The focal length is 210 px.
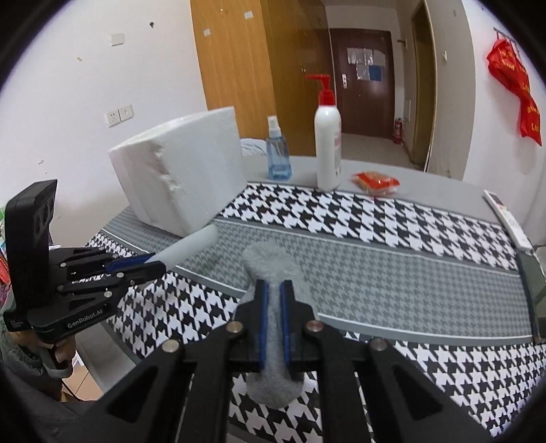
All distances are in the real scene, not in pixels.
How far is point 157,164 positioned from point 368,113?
378.4 centimetres

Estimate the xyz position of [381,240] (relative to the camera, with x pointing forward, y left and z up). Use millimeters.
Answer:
(248, -141, -10)

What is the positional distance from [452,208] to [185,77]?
5.470 ft

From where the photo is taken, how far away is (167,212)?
277mm

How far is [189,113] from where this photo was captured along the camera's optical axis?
1.274 meters

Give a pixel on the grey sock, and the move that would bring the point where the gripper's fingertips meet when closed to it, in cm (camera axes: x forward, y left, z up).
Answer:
(273, 269), offset (0.7, 0.1, 1.2)

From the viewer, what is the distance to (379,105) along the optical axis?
272.7cm

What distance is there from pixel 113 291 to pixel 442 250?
36.5cm

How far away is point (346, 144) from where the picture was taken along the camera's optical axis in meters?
2.812

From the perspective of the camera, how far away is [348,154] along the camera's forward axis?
8.179 ft

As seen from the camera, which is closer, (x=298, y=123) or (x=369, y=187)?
(x=369, y=187)

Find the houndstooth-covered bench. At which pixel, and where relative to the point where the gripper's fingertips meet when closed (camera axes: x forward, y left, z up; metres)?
(392, 273), offset (0.077, -0.134, -0.010)

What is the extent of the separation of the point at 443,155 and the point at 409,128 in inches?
61.05

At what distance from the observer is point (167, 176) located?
23.4cm

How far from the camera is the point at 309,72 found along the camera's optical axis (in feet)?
5.540

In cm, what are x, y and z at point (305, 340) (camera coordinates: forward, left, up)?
(7.5, -1.3, -4.4)

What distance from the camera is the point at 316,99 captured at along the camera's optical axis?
2052mm

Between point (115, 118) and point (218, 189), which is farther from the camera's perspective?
point (115, 118)

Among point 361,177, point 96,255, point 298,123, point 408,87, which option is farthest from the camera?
point 408,87
